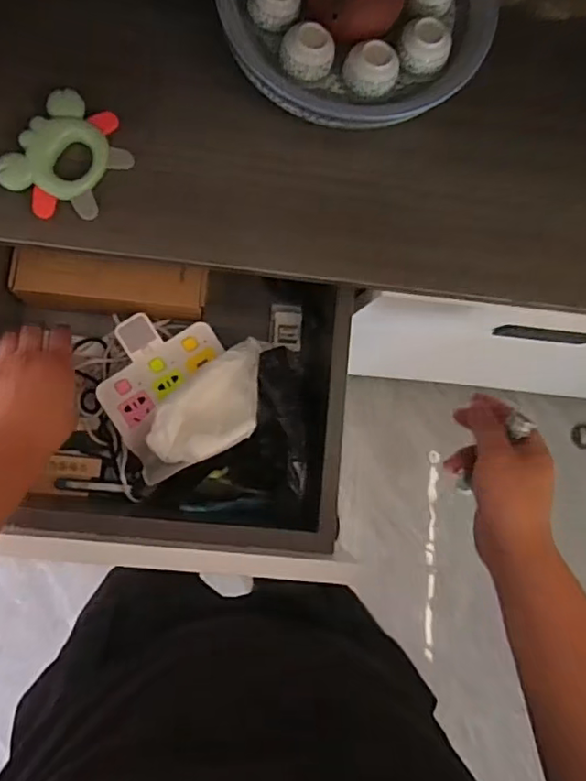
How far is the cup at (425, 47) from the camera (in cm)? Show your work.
Opposite edges: (425, 17), (425, 77)
True span ≈ 5.0 cm
Span in the image = 77 − 17 = 60 px
Focal length ≈ 570 px
Depth = focal length × true span / span in the image = 570 × 5.0 / 60 = 47.5 cm
